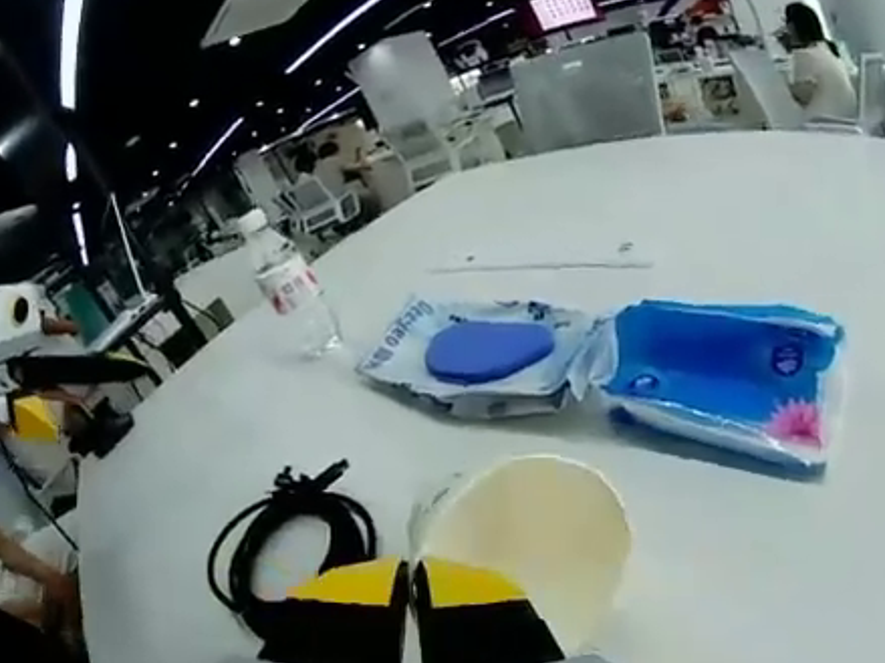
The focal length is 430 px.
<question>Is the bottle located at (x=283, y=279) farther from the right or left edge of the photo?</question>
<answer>Right</answer>
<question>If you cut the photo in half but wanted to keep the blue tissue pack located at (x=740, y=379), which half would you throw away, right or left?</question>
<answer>Left</answer>
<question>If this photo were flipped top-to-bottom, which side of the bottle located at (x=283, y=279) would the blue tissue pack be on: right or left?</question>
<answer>Right</answer>
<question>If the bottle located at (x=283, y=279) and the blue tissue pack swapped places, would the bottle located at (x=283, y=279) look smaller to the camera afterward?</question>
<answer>No</answer>
